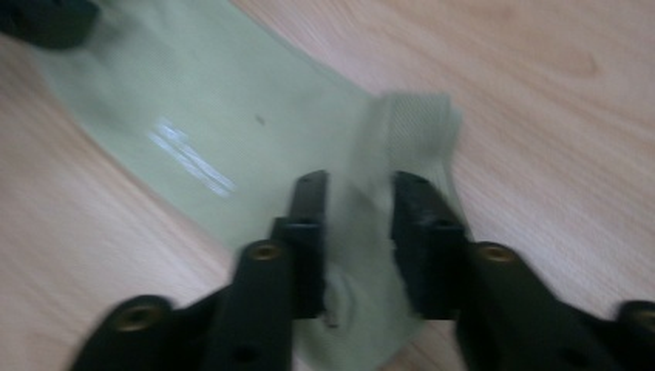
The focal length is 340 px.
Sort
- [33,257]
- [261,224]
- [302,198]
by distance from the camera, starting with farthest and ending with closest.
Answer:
[33,257]
[261,224]
[302,198]

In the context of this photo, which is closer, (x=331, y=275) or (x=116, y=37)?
(x=331, y=275)

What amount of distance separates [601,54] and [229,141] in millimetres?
159

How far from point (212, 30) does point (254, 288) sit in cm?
11.6

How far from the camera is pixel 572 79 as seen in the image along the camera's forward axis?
0.459 feet

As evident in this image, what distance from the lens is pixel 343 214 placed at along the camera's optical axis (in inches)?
4.19

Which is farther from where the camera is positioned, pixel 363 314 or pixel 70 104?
pixel 70 104

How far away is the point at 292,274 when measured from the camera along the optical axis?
66 millimetres

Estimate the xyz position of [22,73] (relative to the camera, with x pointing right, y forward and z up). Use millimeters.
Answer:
(-135, 148, 50)

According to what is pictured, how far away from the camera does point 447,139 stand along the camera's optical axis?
0.399 ft

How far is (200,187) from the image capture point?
0.375 ft

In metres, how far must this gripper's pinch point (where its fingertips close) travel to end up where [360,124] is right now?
0.029

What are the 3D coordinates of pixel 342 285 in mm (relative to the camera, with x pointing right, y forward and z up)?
(4, 99, -29)

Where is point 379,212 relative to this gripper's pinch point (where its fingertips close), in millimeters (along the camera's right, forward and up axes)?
(8, -6, -2)

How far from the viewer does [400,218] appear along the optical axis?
0.089m

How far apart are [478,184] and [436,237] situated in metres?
0.067

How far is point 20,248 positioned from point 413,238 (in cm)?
14.8

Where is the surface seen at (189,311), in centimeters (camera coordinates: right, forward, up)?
(-2.5, 6.0, -2.3)

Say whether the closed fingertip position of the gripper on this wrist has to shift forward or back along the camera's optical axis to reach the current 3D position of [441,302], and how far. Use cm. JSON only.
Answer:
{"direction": "back", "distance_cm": 3.7}

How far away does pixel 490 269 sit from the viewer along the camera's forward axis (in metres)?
0.065

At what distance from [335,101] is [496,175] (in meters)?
0.069

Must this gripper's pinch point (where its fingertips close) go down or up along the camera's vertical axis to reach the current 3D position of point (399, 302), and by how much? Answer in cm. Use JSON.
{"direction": "down", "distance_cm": 2.8}

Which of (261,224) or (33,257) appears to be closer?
(261,224)

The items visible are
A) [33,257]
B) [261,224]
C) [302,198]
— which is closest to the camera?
[302,198]

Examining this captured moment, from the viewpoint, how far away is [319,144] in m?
0.117

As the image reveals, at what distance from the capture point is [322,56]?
0.476ft

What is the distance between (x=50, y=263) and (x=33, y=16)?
3.53 inches
